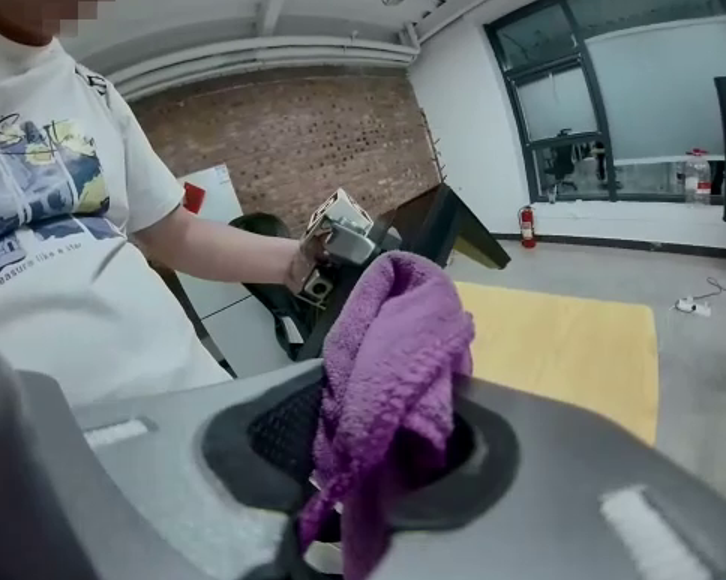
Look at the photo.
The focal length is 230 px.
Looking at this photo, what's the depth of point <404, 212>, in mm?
Approx. 191 millimeters.
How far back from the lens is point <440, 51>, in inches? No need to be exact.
Approx. 63 inches.
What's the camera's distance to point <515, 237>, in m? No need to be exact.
Approx. 2.27 meters.
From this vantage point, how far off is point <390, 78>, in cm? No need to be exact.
Approx. 197 centimeters.
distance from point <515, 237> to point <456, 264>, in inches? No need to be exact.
Approx. 31 inches.
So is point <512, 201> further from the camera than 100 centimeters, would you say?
Yes.
